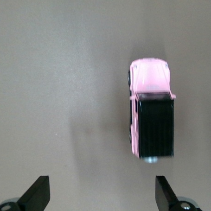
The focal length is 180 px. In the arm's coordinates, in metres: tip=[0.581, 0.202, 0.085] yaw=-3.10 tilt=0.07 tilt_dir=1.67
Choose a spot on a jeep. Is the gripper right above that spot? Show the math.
Jeep: pixel (152, 114)
Where the gripper would land: (106, 145)
Gap right in the picture ≈ 0.049 m
Gap up in the picture ≈ 0.055 m
Picture right, in the arm's axes = (cos(yaw), sin(yaw)) = (cos(-3.10), sin(-3.10)) = (-0.999, -0.042)
Picture up, in the arm's axes = (-sin(yaw), cos(yaw)) = (0.042, -0.999)
Move = gap right × picture right + gap up × picture up = 0.049 × (-0.999, -0.042) + 0.055 × (0.042, -0.999) = (-0.047, -0.057) m
Goal = tip + move = (0.581, 0.202) + (-0.047, -0.057) = (0.534, 0.145) m
Distance to move = √((-0.047)² + (-0.057)²) = 0.074 m
Lined up (within 0.02 m)? 0.074 ≥ 0.02, so no
